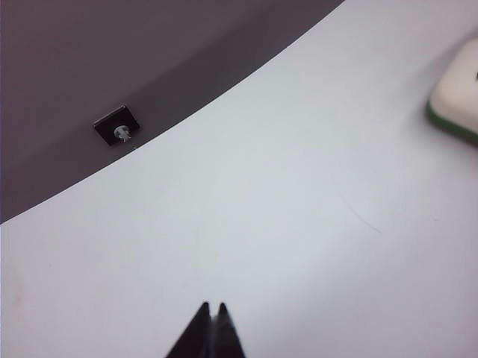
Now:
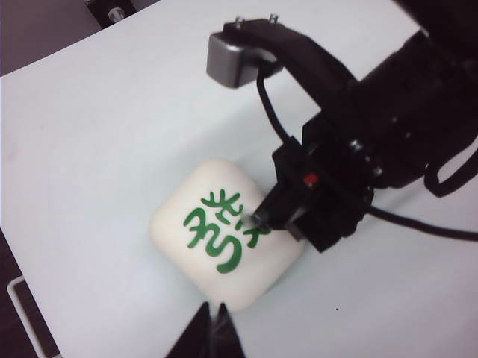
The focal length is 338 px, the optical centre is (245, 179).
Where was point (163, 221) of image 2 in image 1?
out of view
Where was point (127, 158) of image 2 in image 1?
[131, 293]
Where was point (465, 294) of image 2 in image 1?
out of view
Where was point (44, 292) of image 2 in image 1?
out of view
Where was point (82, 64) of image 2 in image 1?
[88, 200]
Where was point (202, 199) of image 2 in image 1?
hidden
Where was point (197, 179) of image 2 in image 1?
hidden
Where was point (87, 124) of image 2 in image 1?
[92, 261]
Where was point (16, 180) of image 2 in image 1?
[21, 326]
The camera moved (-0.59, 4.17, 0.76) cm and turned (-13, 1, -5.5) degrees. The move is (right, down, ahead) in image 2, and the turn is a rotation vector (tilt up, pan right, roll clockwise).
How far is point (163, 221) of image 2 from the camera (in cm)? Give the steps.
In image 1: out of view, so can't triangulate
Estimated depth ≈ 24.8 cm
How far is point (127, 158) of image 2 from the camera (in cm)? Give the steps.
In image 1: (131, 293)
Lens distortion: small
Corrected for the turn = (131, 293) rotated by (13, -1, 5.5) degrees = (123, 202)
Disparity in y = 202 - 158 = 44 px
Pixels from centre = 202 - 179 = 23 px
Depth = (focal length · move down - pixels from centre · move ahead) / disparity = (338 · 4.17 - 23 · 0.76) / 44 = (1409.46 - 17.48) / 44 = 1391.98 / 44 = 31.6 cm
